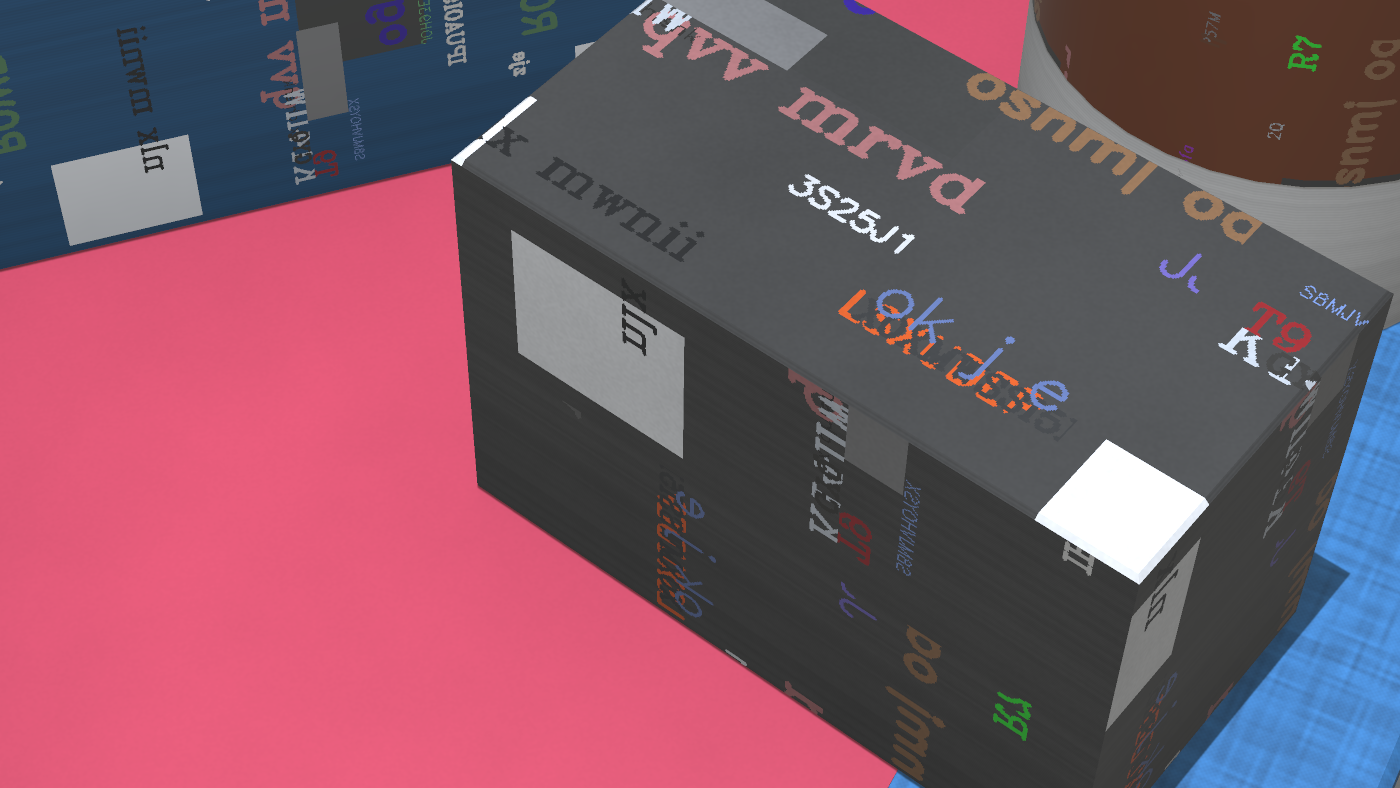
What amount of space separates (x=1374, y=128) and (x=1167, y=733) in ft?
0.342

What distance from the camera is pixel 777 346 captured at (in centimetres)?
37.8

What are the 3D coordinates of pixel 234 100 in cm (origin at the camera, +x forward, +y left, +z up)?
(47.8, 8.0, 5.1)

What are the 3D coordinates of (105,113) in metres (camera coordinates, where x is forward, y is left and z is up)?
(0.470, 0.101, 0.048)

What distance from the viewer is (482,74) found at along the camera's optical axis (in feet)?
1.618

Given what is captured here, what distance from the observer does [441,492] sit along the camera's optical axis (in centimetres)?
46.0

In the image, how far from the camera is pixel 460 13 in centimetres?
48.1

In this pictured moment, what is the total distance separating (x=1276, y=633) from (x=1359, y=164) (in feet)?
0.253

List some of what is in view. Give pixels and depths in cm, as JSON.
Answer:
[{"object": "box", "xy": [904, 385], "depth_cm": 37.4}]

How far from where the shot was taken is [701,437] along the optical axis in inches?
15.86

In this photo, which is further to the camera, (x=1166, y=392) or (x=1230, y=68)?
(x=1230, y=68)

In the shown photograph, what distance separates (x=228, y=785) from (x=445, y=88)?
13.6 cm

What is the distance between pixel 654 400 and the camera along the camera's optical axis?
15.95 inches

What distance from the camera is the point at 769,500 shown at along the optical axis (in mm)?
401

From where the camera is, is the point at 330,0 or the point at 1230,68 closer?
the point at 1230,68

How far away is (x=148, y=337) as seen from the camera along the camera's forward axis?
48.1 cm

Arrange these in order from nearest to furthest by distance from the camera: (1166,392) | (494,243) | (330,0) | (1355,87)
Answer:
1. (1166,392)
2. (494,243)
3. (1355,87)
4. (330,0)

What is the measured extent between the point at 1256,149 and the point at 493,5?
13.4 centimetres
